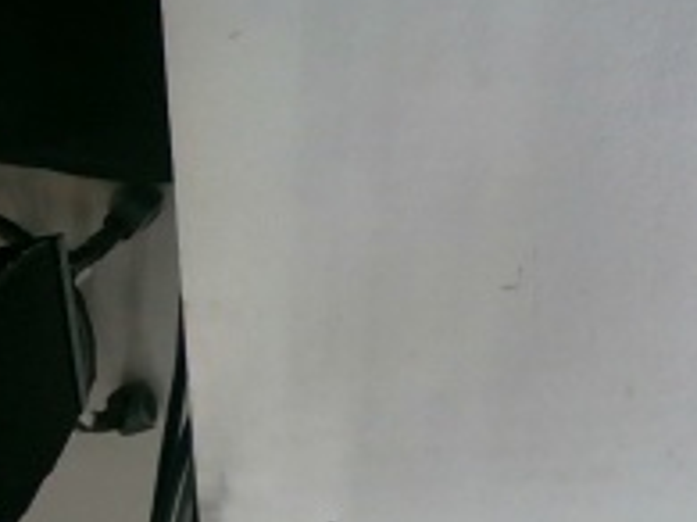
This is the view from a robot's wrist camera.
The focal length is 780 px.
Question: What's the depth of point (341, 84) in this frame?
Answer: 217 mm, roughly.

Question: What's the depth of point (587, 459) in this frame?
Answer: 254 mm, roughly.

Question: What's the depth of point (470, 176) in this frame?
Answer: 225 mm, roughly.

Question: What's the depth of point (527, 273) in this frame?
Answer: 234 mm, roughly.

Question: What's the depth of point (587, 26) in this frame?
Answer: 210 mm, roughly.

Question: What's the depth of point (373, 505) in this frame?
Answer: 262 mm, roughly.

